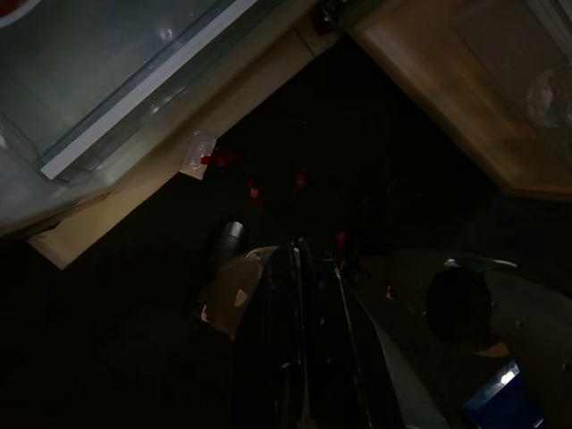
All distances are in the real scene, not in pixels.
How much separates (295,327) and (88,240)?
671 millimetres

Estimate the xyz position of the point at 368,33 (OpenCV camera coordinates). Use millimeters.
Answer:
(118, -267, 539)

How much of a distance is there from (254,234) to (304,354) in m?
0.618

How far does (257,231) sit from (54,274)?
0.361m

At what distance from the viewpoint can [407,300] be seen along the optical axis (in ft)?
1.435

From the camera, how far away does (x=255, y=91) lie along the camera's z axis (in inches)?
25.60

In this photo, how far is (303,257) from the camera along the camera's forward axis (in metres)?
0.093

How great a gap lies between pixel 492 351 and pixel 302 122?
1.563ft

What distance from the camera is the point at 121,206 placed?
64.0cm

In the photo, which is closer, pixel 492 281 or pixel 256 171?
pixel 492 281

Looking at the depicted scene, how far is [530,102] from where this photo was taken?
0.965ft

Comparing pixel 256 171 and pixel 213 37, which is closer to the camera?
pixel 213 37

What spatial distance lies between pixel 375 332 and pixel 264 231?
2.025ft

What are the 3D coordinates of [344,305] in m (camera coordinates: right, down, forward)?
(0.011, 0.019, 0.074)

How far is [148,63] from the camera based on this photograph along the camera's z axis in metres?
0.265

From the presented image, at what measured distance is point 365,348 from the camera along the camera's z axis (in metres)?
0.066

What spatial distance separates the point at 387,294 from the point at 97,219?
54.6cm

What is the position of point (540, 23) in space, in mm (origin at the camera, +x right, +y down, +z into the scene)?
(168, -127, 244)

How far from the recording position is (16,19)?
8.04 inches

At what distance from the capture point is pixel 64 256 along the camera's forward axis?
25.09 inches
